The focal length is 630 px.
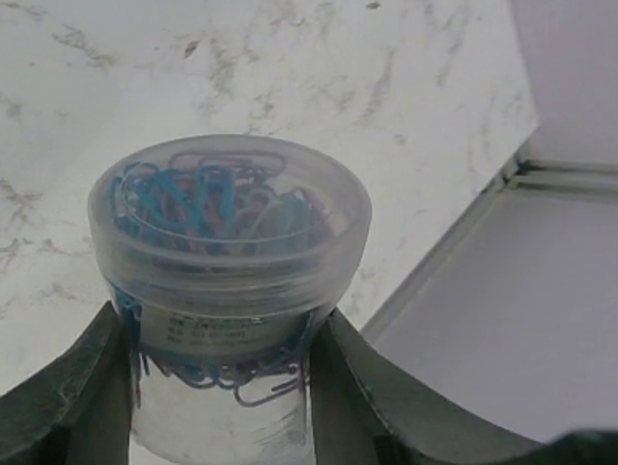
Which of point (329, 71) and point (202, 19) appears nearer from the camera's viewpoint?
point (202, 19)

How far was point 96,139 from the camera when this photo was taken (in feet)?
1.167

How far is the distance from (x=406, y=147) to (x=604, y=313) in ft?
0.708

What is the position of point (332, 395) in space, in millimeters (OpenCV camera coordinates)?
(4, 30, 115)

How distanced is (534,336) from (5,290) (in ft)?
1.419

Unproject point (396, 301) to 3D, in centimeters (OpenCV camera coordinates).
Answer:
(8.2, 6.5, 60.9)

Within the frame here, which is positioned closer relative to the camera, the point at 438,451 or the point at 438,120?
the point at 438,451

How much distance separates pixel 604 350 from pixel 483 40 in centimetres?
29.3

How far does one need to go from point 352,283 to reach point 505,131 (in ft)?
0.815

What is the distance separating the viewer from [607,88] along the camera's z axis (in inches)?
24.48

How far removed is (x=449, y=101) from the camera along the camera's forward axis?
0.583 m

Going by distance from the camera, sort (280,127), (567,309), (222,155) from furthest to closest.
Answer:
(567,309) → (280,127) → (222,155)

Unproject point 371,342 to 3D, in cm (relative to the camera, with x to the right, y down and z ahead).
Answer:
(5.7, 10.4, 60.1)

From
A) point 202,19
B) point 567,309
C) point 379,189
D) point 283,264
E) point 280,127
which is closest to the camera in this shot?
point 283,264

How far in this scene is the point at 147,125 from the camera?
377 millimetres

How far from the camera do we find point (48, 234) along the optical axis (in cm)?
34.4

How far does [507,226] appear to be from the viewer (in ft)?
2.250

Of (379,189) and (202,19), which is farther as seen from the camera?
(379,189)

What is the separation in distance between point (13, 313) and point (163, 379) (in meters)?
0.259

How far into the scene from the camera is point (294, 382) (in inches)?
4.84

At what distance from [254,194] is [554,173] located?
645mm

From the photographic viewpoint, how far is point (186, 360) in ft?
0.370

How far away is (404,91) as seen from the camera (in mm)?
538
